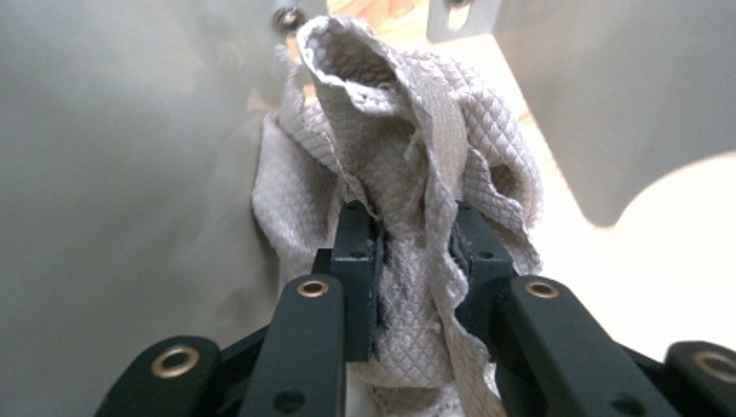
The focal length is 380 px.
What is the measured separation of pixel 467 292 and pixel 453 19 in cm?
12.6

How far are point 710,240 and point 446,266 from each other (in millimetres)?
100

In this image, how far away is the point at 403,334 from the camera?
8.1 centimetres

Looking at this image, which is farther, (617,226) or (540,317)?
(617,226)

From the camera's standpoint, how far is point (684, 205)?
0.122m

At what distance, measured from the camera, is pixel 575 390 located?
4.8cm

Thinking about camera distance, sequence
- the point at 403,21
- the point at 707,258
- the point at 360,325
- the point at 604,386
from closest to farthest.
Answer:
the point at 604,386, the point at 360,325, the point at 707,258, the point at 403,21

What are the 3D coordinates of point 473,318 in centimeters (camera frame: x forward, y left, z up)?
(7.7, -2.1, -2.3)

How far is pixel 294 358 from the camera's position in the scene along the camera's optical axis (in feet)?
0.180

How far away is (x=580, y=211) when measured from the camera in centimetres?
12.3

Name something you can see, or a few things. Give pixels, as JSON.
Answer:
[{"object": "bunched grey quilted cloth", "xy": [408, 131]}]

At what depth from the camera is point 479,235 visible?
0.269ft

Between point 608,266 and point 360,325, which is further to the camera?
point 608,266

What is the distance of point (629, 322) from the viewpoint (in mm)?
110

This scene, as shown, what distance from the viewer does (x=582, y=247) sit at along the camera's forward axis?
11.9 cm

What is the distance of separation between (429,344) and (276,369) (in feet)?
0.127

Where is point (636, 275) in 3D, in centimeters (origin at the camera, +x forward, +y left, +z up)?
(11.5, -8.2, -2.0)

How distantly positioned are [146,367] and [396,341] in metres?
0.047
